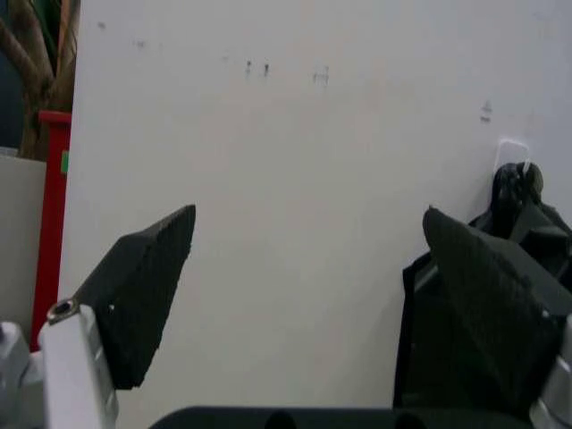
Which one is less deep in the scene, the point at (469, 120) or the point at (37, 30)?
The point at (469, 120), I think.
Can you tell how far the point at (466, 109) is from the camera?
0.479m from the camera.
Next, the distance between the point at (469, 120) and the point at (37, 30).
~1.127m
